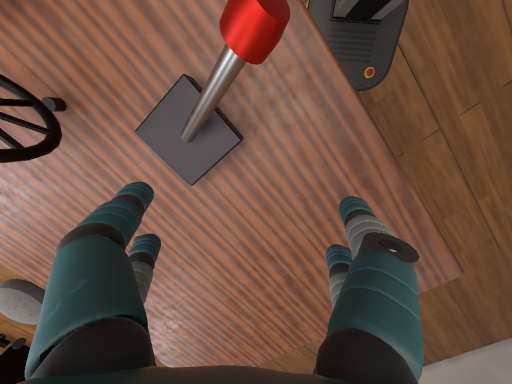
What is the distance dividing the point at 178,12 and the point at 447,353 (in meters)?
3.65

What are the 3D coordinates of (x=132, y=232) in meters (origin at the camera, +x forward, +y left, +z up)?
(0.081, 0.053, -0.017)

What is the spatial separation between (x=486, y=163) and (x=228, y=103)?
6.071 feet

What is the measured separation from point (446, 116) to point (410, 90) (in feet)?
1.00

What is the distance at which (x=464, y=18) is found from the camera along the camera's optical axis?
101.8 centimetres

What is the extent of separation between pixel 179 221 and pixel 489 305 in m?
2.94

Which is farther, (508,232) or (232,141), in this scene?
(508,232)

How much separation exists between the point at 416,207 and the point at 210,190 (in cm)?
65.8

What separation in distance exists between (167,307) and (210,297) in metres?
0.21

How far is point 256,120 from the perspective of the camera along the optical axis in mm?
519

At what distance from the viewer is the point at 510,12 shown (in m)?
1.00

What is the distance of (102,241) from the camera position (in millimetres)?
60

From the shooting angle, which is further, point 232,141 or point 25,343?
point 25,343

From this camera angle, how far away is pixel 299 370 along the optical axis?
2.38 metres

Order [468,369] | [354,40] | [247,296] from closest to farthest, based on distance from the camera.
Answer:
[247,296] < [354,40] < [468,369]

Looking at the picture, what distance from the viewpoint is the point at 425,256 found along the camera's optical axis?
671mm

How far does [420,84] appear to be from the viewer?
114.3cm

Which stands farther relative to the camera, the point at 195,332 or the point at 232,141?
the point at 195,332

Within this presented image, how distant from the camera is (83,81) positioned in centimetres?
49.9

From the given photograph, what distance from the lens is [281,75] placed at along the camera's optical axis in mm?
476

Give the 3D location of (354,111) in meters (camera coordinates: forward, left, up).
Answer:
(0.501, -0.261, 0.213)

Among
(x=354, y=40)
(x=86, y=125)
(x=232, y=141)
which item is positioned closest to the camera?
(x=232, y=141)

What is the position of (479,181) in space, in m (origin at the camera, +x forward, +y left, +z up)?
(1.357, -1.605, 0.075)
